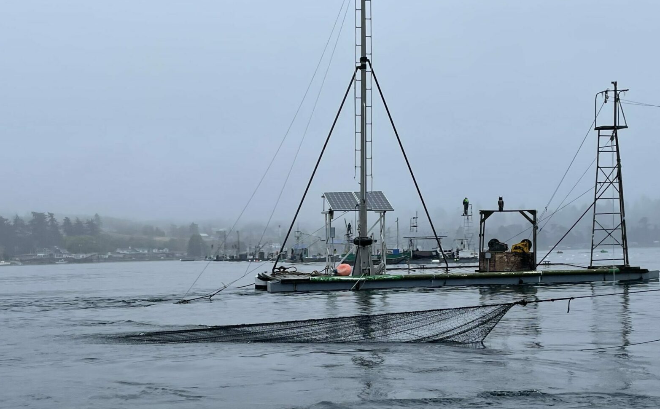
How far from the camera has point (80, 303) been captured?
41.2m

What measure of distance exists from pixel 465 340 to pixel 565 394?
228 inches

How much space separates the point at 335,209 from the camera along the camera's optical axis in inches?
1593

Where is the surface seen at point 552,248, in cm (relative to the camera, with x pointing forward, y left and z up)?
(4474, -1375, -273)

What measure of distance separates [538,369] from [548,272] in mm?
26866

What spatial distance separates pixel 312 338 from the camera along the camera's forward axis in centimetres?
1697

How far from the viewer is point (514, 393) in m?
11.1

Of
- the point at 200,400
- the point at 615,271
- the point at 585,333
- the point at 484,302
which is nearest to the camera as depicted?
the point at 200,400

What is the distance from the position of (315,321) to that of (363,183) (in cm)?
2028

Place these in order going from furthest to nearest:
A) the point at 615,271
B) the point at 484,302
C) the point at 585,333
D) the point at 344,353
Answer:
the point at 615,271 > the point at 484,302 > the point at 585,333 > the point at 344,353

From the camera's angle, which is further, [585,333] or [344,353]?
[585,333]

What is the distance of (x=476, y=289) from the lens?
133ft

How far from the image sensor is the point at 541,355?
607 inches

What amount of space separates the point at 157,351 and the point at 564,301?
21929 millimetres

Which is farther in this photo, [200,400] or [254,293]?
[254,293]

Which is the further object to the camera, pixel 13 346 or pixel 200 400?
pixel 13 346

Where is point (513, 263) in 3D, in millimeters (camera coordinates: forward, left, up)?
(39178, -9939, -3185)

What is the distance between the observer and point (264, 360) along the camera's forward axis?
1523 centimetres

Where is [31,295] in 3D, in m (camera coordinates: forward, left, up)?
(52.39, 21.43, -6.54)

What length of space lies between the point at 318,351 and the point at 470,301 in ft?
55.1

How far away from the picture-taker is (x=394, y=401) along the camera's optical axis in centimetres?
1056

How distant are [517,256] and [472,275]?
3246 mm

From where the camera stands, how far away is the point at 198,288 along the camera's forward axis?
63.0 meters
